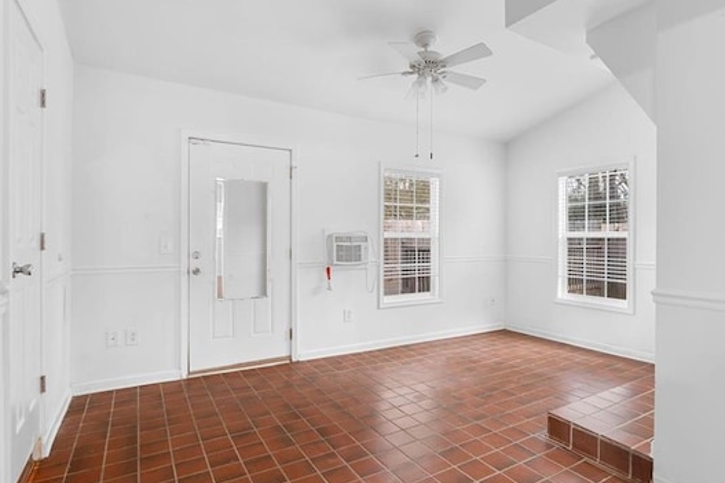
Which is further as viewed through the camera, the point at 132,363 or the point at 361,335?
the point at 361,335

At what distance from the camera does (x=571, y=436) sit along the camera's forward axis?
97.4 inches

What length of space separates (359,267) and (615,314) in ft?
9.13

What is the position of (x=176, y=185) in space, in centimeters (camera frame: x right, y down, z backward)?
(-161, -49, -383)

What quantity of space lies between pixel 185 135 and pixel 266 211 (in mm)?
968

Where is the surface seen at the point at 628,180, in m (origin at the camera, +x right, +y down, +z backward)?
(2.77, -0.63, -4.38)

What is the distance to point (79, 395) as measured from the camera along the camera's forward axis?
344 cm

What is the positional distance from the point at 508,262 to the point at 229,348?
12.3 ft

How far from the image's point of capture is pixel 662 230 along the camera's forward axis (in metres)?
2.03

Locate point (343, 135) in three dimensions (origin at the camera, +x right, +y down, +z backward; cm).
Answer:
(-20, -114, -464)

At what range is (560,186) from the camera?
202 inches

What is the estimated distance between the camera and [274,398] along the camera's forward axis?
3.36 m

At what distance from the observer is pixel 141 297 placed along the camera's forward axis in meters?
3.71

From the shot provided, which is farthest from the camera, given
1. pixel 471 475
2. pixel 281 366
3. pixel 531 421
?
pixel 281 366

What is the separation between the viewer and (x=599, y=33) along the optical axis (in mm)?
2772

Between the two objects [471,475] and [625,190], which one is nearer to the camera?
[471,475]

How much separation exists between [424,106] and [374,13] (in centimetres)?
172

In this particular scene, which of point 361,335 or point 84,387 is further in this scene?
point 361,335

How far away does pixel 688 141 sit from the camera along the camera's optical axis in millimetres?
1926

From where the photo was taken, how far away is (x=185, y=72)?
3675 mm

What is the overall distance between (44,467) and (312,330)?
242 centimetres

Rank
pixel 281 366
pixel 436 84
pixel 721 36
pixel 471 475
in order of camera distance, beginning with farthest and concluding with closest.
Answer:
pixel 281 366 > pixel 436 84 > pixel 471 475 > pixel 721 36

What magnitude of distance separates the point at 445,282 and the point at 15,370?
422 centimetres
